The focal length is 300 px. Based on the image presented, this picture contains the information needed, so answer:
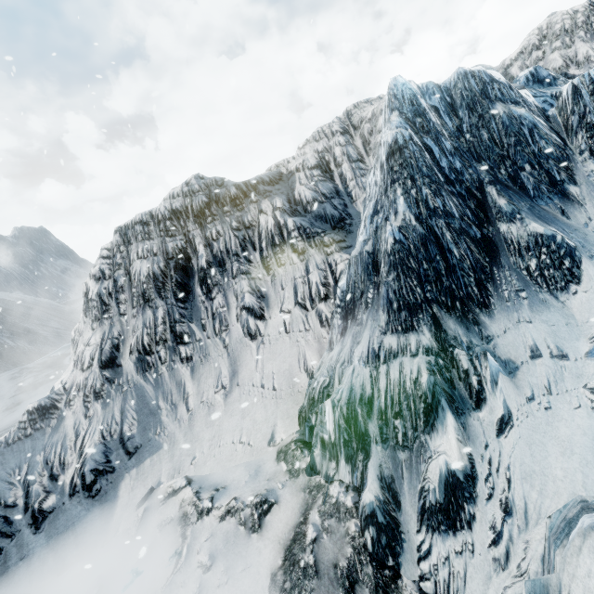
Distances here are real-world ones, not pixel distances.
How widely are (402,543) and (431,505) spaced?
43 centimetres

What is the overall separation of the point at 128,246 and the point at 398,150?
696 cm

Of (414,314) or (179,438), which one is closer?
(414,314)

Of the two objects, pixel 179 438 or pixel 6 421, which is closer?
pixel 179 438

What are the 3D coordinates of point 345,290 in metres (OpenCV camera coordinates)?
(0.90, -0.13, 5.48)

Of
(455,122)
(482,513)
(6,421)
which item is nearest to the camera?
(482,513)

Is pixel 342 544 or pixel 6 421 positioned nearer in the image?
pixel 342 544

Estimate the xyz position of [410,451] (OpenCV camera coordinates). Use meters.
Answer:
(1.23, 1.67, 3.20)

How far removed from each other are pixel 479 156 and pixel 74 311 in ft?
129

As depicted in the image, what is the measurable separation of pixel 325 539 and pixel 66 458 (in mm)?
5190

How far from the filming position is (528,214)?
14.3 feet

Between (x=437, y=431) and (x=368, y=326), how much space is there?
68.9 inches

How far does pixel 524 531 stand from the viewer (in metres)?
2.34

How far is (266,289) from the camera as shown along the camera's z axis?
23.4ft

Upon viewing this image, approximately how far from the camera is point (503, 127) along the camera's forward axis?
17.6 feet

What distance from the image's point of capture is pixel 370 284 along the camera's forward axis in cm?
488

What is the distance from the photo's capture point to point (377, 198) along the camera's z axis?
18.9 feet

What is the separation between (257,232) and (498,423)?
256 inches

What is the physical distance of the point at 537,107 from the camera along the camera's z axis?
5.61m

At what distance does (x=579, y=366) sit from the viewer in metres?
2.96

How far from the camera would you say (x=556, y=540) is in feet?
5.51

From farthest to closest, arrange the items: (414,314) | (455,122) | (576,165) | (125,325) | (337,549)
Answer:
1. (125,325)
2. (455,122)
3. (576,165)
4. (414,314)
5. (337,549)

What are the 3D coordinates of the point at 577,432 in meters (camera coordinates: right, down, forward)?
(2.44, 1.17, 2.58)
